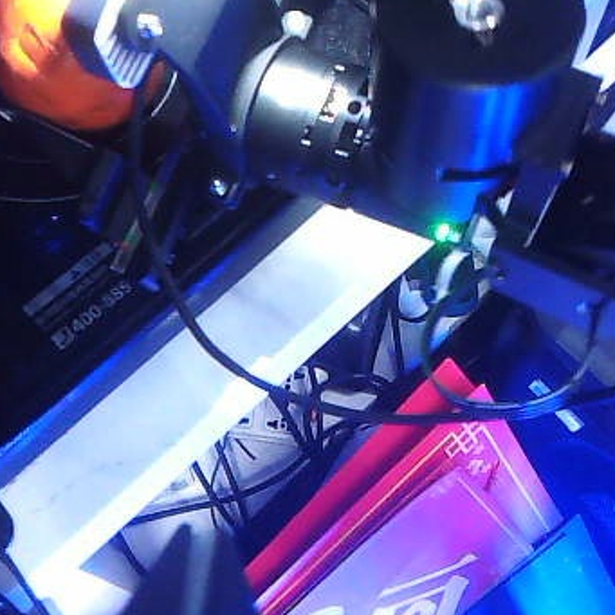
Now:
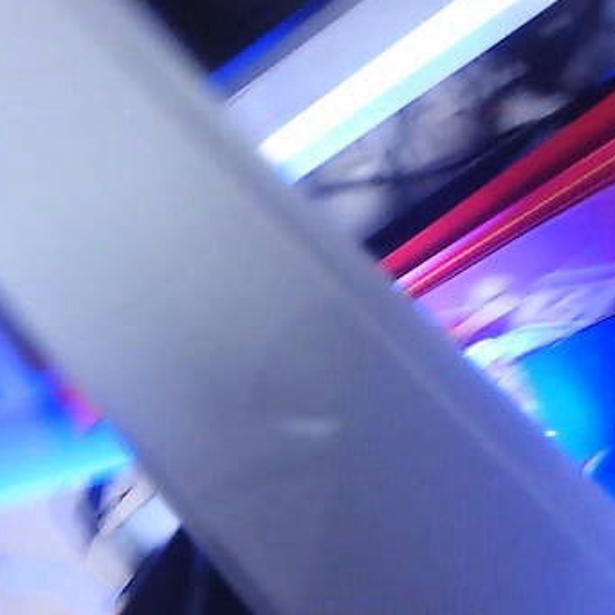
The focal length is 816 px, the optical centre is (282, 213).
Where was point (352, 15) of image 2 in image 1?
[134, 375]
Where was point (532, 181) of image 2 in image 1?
[349, 496]
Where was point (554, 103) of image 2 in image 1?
[366, 399]
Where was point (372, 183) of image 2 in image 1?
[197, 505]
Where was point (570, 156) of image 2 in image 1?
[381, 465]
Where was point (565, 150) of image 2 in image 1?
[375, 460]
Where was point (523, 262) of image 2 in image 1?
[356, 583]
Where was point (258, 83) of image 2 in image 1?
[39, 458]
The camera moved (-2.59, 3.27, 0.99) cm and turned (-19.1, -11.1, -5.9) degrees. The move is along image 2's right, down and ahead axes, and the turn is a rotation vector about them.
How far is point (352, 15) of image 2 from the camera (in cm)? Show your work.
Same point in image 1: (134, 375)
Lens distortion: small
Without the rotation = (134, 375) rotated by (19.1, 11.1, 5.9) degrees = (294, 92)
Disparity in y = 92 − 15 = 77 px
Pixels from centre = 92 − 213 = -121 px
Depth = (focal length × move down − pixels from centre × move ahead) ÷ disparity = (816 × 3.27 − (-121) × 0.99) ÷ 77 = (2668.32 − (-119.79)) ÷ 77 = 2788.11 ÷ 77 = 36.2 cm
